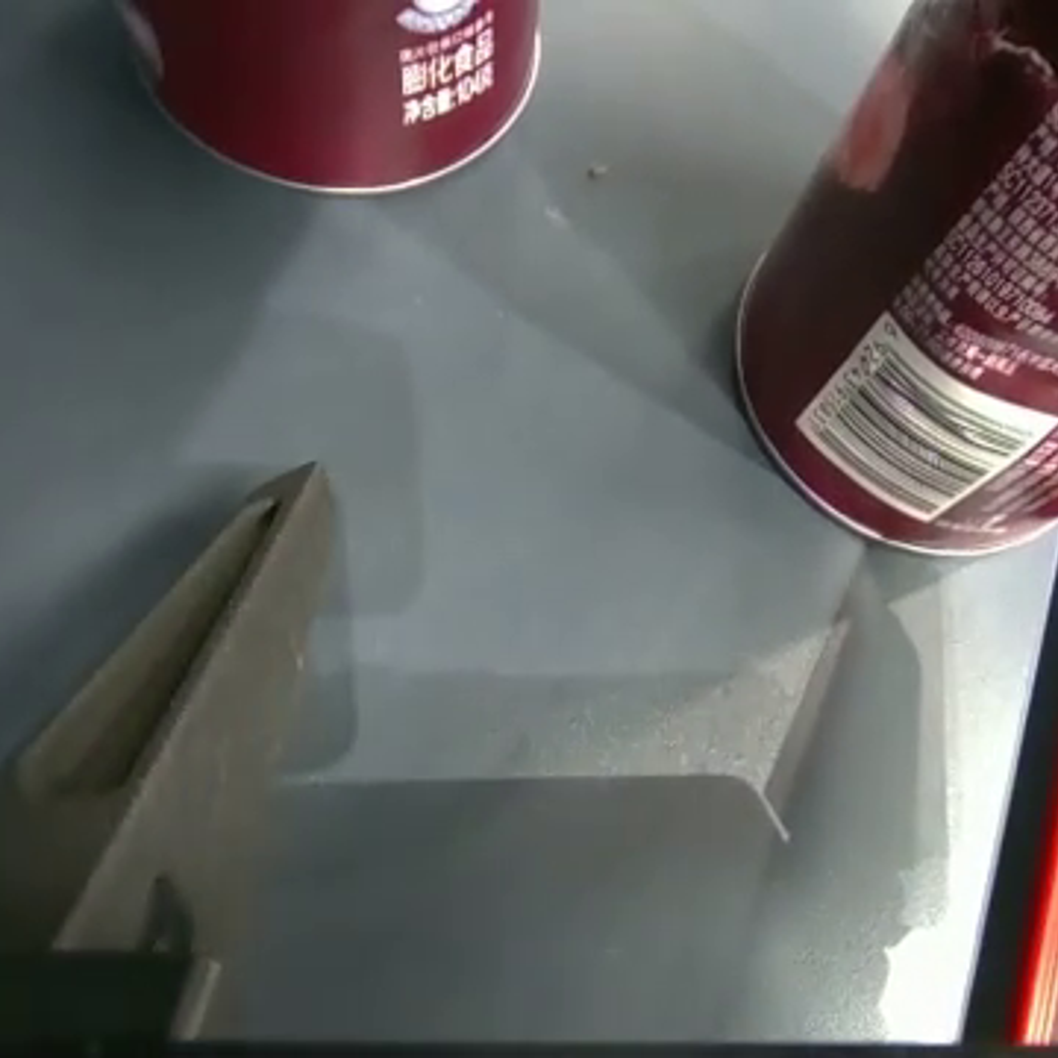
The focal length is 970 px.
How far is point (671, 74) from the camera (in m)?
0.173
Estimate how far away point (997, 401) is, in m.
0.118
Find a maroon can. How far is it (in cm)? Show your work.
Pixel: (342, 92)
Edge pixels: (157, 96), (527, 96)
Size in the image = 527 - 157 = 370 px
Physical size: about 5.6 cm
Distance from the camera = focal length * physical size / size in the image = 970 * 5.6 / 370 = 14.7 cm
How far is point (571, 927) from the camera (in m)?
0.126
